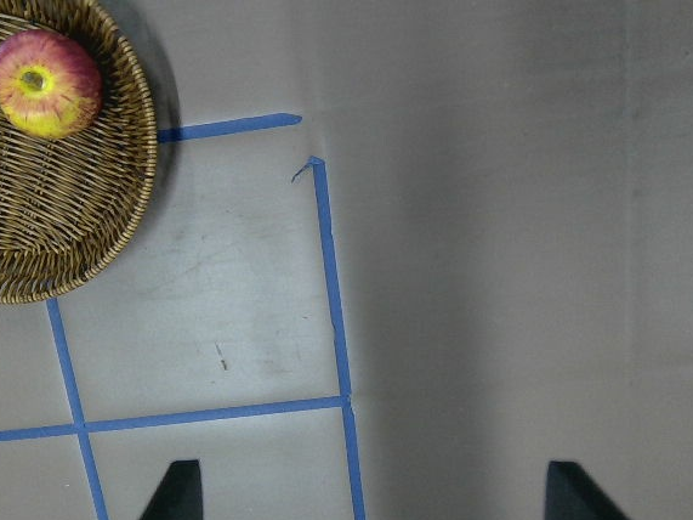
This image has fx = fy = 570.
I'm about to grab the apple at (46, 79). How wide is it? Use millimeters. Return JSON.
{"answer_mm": 67}

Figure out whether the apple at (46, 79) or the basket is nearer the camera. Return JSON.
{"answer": "apple"}

